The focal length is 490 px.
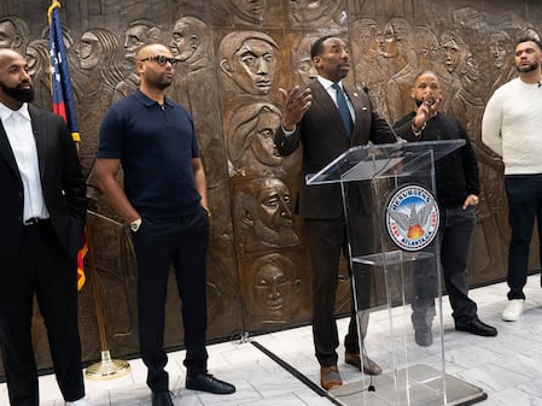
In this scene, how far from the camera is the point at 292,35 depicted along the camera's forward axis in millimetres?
3726

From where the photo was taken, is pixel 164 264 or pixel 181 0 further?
pixel 181 0

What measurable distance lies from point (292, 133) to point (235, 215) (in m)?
1.27

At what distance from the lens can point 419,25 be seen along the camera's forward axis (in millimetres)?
4184

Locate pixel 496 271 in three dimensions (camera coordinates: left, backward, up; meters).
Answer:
(-2.06, -4.49, -0.63)

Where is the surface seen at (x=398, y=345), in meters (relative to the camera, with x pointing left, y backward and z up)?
(-0.59, -2.23, -0.65)

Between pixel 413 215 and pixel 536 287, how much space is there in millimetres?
2786

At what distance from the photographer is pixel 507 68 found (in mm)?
4559

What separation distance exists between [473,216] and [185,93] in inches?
84.0

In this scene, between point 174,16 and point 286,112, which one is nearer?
point 286,112

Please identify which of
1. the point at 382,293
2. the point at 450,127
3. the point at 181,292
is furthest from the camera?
the point at 450,127

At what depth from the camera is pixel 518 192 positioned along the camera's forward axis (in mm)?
3592

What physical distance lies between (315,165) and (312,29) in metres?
1.66

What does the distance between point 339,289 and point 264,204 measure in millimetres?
916

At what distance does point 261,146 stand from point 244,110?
289mm

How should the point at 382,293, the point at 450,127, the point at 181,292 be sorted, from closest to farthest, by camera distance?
the point at 382,293 < the point at 181,292 < the point at 450,127

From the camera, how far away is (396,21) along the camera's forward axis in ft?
13.4

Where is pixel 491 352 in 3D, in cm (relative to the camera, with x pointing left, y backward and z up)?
(-132, -292, -90)

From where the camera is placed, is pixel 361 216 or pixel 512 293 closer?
pixel 361 216

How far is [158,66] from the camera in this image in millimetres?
2513

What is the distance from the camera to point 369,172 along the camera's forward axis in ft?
7.23

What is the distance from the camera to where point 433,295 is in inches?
90.9

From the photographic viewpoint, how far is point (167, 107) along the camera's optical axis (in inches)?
103
